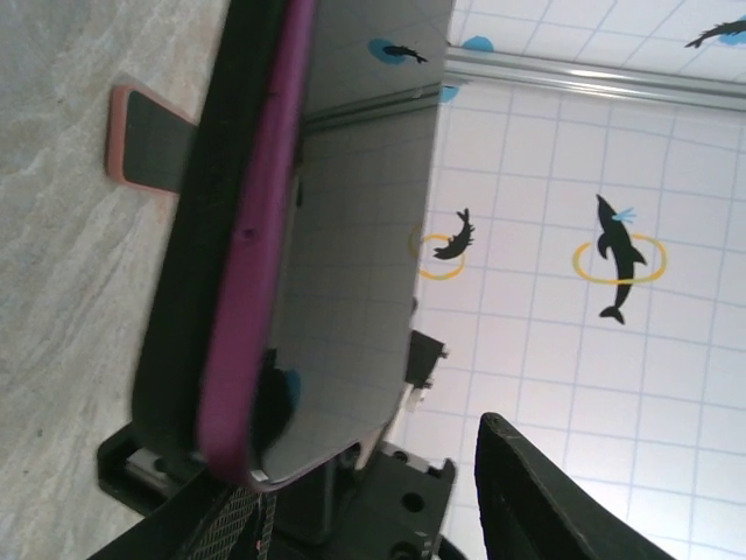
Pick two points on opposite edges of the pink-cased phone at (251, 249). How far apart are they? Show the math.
Real span ~ 5.6 cm
Edges: (224, 479), (274, 64)
Span in pixels = sqrt((274 - 224)**2 + (479 - 64)**2) = 418 px
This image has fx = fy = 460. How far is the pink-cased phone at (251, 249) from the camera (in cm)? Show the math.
Distance from the camera = focal length * real span / span in pixels = 460 * 5.6 / 418 = 6.2 cm
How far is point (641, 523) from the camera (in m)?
0.65
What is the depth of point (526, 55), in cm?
65.6
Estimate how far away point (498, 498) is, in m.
0.08
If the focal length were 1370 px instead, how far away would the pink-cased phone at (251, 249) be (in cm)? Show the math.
Distance from the camera = focal length * real span / span in pixels = 1370 * 5.6 / 418 = 18.4 cm
